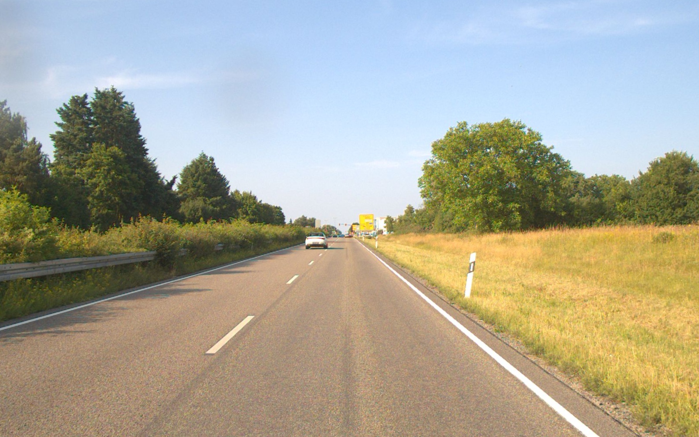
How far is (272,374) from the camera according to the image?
7.54m

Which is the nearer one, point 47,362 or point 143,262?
point 47,362

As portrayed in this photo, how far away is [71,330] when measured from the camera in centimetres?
1082

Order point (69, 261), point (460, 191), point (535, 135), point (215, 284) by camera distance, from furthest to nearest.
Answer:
point (460, 191)
point (535, 135)
point (215, 284)
point (69, 261)

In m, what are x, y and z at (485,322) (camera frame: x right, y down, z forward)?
(2.46, 1.79, 12.63)

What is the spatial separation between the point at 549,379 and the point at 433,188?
58.0 m

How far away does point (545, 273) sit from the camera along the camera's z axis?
22851mm

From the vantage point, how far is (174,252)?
991 inches

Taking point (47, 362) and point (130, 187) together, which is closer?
point (47, 362)

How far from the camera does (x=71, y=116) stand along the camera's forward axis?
78.8 meters

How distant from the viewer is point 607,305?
15.2 m

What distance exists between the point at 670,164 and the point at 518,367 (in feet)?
203

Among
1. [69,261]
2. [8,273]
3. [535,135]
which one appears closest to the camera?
[8,273]

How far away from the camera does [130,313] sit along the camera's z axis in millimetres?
13029

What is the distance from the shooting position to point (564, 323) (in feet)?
36.3

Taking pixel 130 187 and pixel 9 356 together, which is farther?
pixel 130 187

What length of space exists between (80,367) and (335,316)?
553cm

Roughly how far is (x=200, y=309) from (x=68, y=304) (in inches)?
120

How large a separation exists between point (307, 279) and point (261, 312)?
8732 mm

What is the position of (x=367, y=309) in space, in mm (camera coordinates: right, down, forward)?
(363, 1730, 14069)

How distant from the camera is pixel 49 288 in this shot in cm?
1424

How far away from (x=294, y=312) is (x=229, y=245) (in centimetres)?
2539

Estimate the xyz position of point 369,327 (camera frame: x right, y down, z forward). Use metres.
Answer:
(0.33, 1.69, 11.38)
